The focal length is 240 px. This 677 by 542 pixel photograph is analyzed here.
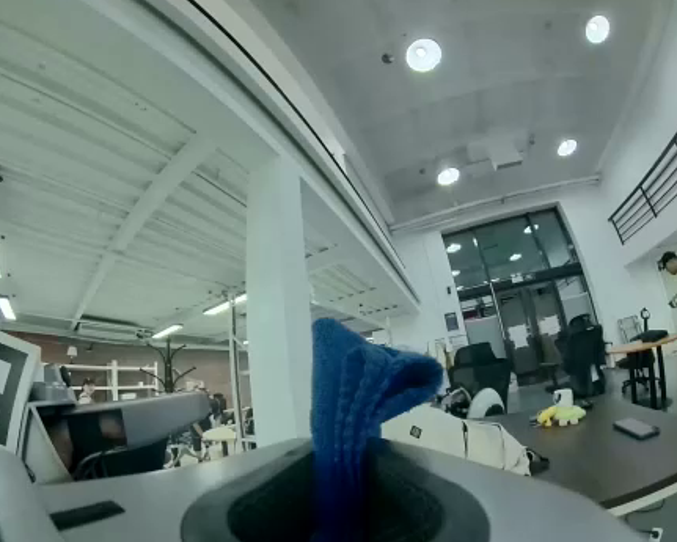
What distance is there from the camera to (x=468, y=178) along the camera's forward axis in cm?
565.4

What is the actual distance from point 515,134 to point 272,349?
6.877 metres

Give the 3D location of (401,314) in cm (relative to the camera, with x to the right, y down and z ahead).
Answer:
(170.4, 115.7, 615.8)

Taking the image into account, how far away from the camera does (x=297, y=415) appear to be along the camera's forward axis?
0.839 metres

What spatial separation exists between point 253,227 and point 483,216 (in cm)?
643.4

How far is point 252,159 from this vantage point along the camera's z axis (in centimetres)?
142.2

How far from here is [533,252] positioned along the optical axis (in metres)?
5.227

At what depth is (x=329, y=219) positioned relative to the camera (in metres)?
2.114

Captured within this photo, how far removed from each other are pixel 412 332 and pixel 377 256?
11.831 ft

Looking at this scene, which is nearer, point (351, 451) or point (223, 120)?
point (351, 451)

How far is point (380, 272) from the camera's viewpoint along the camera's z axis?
3392 millimetres

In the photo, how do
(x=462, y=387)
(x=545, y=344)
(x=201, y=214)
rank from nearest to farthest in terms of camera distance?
(x=462, y=387), (x=201, y=214), (x=545, y=344)

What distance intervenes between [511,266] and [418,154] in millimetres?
3668

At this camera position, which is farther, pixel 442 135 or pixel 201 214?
pixel 442 135

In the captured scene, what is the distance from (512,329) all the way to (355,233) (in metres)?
5.078

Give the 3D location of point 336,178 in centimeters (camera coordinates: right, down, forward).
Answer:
(-1.4, -81.4, 206.3)

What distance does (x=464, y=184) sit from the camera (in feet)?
19.578

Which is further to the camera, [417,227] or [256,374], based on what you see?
[417,227]

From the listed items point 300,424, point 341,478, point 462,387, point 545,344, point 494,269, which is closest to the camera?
point 341,478

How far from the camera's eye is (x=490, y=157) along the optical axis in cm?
461.8

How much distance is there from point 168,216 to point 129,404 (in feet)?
8.149

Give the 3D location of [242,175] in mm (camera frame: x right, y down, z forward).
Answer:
(-763, -793, 1836)

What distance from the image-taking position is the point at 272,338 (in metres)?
0.989
